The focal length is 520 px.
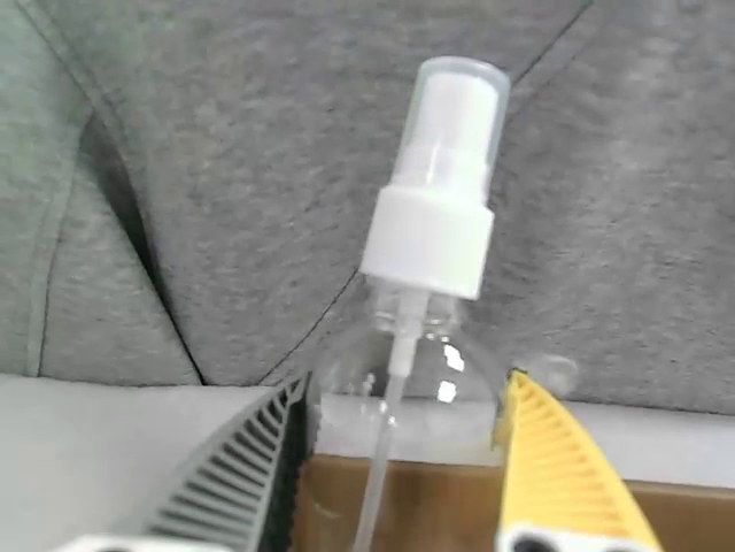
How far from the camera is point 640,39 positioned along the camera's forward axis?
0.141 m

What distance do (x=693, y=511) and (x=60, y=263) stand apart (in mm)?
230

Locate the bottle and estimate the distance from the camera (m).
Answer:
(404,385), 0.101 m

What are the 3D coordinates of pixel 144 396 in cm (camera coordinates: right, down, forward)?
(-10.3, 5.4, 23.7)

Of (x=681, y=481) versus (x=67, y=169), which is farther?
(x=681, y=481)

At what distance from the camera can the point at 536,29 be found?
140mm

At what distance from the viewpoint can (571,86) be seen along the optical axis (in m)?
0.148

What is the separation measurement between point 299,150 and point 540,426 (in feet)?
0.372

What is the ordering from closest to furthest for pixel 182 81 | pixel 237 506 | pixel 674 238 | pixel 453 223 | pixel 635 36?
pixel 237 506 → pixel 453 223 → pixel 635 36 → pixel 182 81 → pixel 674 238

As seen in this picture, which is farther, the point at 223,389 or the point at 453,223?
the point at 223,389

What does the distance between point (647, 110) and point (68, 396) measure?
253mm

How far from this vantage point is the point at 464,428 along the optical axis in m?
0.101

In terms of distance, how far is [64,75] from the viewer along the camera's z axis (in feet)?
0.568

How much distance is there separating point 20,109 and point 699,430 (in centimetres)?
32.2

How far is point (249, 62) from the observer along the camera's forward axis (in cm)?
15.5

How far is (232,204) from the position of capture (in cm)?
18.6

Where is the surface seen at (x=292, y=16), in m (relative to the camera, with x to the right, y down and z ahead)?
(-0.022, -0.073, 0.146)

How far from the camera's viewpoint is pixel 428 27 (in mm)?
142
